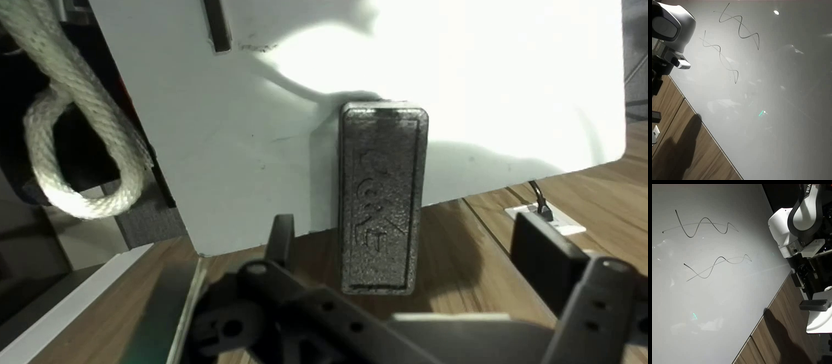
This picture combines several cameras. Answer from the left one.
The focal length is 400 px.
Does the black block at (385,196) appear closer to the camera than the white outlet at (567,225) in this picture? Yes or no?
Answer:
yes
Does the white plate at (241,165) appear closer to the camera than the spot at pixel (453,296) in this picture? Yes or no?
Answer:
yes
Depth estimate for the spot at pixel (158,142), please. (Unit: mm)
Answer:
279mm
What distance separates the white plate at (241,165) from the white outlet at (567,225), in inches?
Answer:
26in
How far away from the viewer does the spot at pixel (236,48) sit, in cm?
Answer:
25cm
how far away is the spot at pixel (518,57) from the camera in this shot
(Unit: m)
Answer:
0.24m
